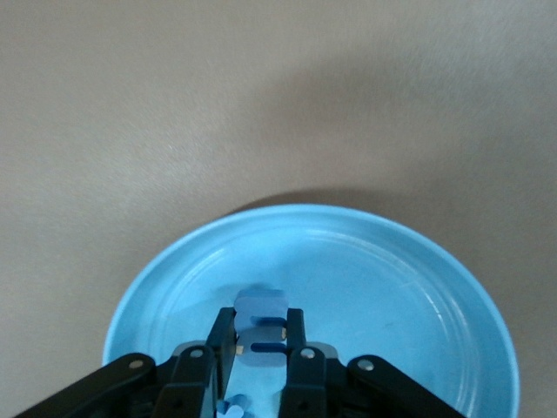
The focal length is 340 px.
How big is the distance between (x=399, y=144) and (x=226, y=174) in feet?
0.277

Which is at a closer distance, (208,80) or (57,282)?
(208,80)

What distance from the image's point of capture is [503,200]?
0.162 metres

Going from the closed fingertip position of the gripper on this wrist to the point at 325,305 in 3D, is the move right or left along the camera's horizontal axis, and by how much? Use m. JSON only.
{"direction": "right", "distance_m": 0.033}

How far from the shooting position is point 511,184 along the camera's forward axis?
0.160 metres

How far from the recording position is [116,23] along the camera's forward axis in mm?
155

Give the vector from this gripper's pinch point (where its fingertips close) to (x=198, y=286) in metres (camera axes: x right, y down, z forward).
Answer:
(-0.032, -0.025, 0.008)

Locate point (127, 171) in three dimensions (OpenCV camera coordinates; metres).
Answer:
(-0.078, -0.021, 0.171)

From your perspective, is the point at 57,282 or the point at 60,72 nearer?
the point at 60,72

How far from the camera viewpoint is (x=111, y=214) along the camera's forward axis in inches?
6.93

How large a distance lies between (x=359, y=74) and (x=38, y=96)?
0.155 metres

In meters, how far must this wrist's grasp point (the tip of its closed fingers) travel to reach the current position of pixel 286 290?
0.027

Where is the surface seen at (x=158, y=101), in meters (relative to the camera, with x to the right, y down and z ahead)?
(-0.059, -0.054, 0.162)

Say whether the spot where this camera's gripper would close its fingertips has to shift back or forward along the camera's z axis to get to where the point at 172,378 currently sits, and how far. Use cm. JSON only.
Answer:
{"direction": "back", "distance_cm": 6.3}

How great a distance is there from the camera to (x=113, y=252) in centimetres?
18.1

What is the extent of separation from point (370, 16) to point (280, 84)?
4.9cm

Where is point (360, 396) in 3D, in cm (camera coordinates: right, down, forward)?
(2.5, 5.7, 10.4)

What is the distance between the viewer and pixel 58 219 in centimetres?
17.9

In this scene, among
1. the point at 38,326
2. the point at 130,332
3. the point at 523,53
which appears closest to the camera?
the point at 523,53

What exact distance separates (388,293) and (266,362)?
0.068 meters

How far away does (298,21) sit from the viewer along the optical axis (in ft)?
0.492

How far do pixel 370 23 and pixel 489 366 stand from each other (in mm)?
168

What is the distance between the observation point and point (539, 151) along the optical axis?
15.6cm

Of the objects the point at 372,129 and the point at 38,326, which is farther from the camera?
the point at 38,326

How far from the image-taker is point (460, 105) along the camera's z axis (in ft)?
0.504

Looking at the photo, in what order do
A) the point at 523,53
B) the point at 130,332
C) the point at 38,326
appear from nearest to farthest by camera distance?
the point at 523,53 < the point at 130,332 < the point at 38,326

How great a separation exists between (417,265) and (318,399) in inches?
3.52
